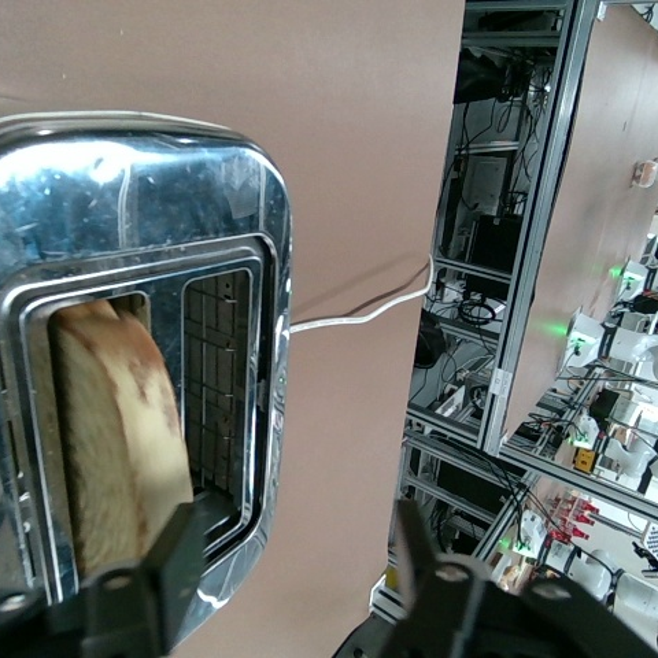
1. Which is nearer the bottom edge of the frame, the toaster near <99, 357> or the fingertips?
The fingertips are nearer the bottom of the frame than the toaster near <99, 357>.
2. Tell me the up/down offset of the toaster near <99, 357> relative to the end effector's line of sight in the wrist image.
In the gripper's frame, the toaster near <99, 357> sits relative to its pointing line, up or down, at 5.2 centimetres up.
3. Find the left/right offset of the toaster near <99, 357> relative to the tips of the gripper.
I need to move sideways to line up with the toaster near <99, 357>, and the move is 6.0 centimetres left.
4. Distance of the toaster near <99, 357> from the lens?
Along the camera's viewing axis, the toaster near <99, 357> is 16.0 centimetres out.
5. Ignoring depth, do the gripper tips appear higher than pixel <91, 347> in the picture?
No.
